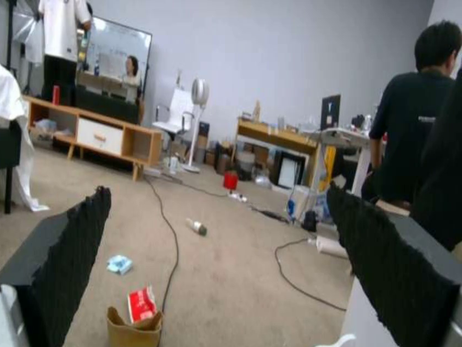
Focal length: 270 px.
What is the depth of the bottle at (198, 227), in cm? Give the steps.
True size: about 16.2 cm
Endpoints: (186, 219), (206, 233)
Apparent size = sqrt((206 - 186)^2 + (233 - 219)^2) = 24 px
Distance from the camera = focal length * true size / apparent size = 270 * 16.2 / 24 = 182.2 cm
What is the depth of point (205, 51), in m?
5.111
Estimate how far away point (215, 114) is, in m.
5.207
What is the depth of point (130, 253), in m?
1.271
